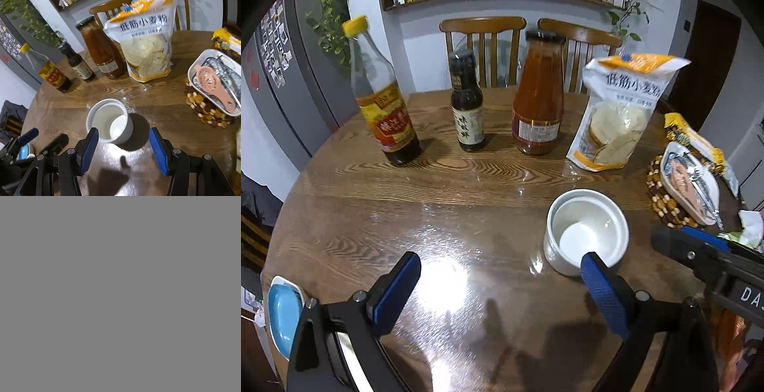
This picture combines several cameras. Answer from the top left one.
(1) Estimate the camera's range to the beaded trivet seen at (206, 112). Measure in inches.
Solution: 7 inches
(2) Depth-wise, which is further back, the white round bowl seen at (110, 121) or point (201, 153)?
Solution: The white round bowl seen at (110, 121)
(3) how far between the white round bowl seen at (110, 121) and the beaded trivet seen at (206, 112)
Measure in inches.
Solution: 8 inches
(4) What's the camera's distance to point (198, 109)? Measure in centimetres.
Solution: 18 centimetres
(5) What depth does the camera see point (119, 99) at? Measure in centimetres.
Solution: 28 centimetres
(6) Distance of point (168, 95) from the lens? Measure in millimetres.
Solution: 240 millimetres
